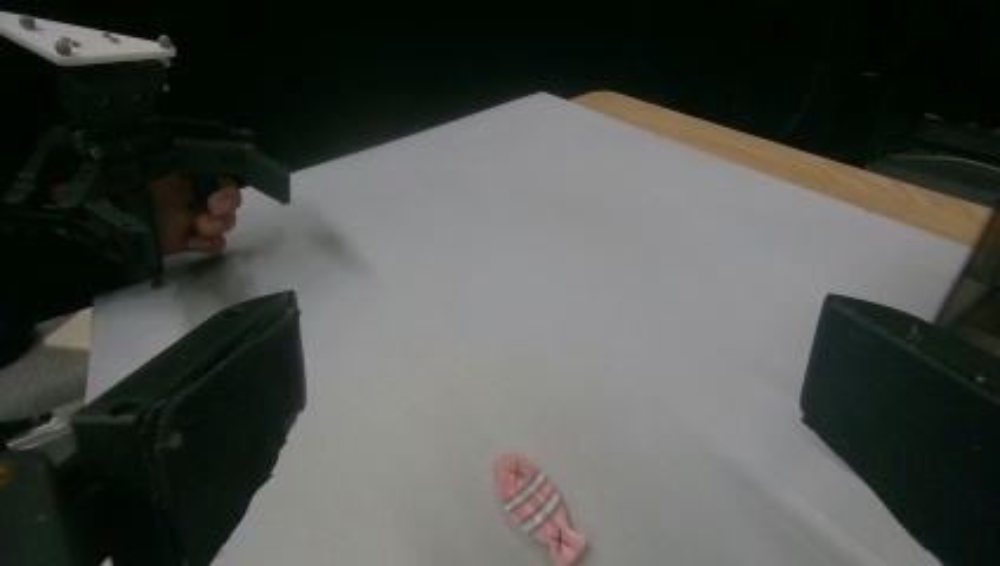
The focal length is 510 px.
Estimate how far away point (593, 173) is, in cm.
45.8
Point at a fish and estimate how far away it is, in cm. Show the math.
Location: (538, 505)
Endpoints: (516, 525), (559, 496)
Size in the image = sqrt((559 - 516)^2 + (525 - 496)^2) = 52 px
True size ≈ 2.2 cm
Depth = focal length * true size / size in the image = 510 * 2.2 / 52 = 21.6 cm
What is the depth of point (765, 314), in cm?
29.5
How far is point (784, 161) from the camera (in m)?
0.48
